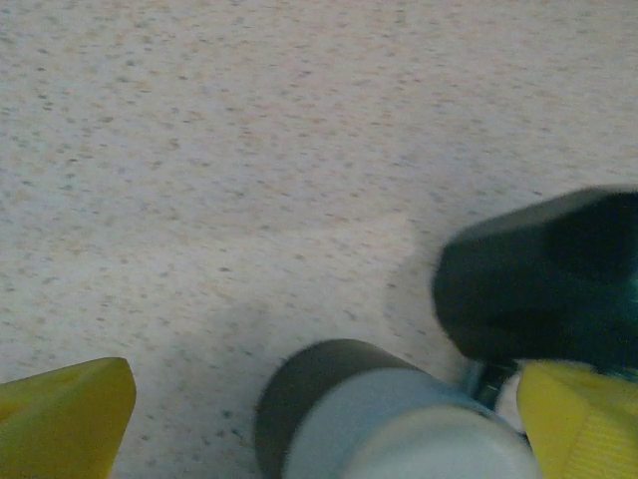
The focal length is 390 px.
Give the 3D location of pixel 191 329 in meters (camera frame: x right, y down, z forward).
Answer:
(-0.062, 0.045, 0.190)

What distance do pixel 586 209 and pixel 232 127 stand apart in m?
0.171

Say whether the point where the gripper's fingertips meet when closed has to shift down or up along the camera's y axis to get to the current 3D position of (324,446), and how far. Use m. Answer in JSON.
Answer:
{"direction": "down", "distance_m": 0.026}

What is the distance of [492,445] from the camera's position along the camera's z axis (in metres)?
0.102

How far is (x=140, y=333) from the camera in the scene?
0.186 metres

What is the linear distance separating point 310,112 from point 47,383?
18.9 cm

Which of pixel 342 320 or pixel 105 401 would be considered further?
pixel 342 320

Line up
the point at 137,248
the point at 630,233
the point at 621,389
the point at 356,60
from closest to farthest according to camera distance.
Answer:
1. the point at 621,389
2. the point at 630,233
3. the point at 137,248
4. the point at 356,60

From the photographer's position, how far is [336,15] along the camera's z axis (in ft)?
0.799

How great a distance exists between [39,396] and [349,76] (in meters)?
0.221

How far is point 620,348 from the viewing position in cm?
12.4

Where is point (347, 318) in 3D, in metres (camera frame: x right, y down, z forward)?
(0.015, 0.042, 0.206)

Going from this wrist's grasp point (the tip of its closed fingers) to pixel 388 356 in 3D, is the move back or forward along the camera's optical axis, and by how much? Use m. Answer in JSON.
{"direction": "forward", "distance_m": 0.071}

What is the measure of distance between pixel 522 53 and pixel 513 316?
0.203m

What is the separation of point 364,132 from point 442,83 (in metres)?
0.066

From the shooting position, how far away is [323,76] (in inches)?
9.16

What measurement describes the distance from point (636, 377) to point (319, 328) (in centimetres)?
12.9

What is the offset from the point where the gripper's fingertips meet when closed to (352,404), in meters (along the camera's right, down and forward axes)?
(0.009, 0.016, 0.025)

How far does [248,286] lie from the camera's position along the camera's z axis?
20.0 centimetres

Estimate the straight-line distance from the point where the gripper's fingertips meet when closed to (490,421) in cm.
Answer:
4.9

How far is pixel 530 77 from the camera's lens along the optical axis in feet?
0.864

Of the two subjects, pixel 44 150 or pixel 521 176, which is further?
pixel 521 176

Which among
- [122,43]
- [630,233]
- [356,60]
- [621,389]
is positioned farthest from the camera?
[356,60]

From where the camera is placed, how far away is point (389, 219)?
0.729 ft

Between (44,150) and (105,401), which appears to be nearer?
(105,401)

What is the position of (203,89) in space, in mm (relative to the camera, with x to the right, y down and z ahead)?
(-65, -84, 217)

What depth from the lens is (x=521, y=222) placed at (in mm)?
165
